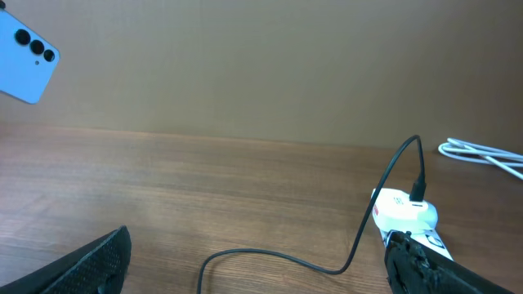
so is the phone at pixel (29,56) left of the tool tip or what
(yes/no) Yes
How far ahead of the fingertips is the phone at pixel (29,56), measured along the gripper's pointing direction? The phone at pixel (29,56) lies ahead of the gripper tips, along the gripper axis, by 8.3in.
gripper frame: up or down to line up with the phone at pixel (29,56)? For pointing at the phone at pixel (29,56), the required vertical shift in gripper coordinates is up.
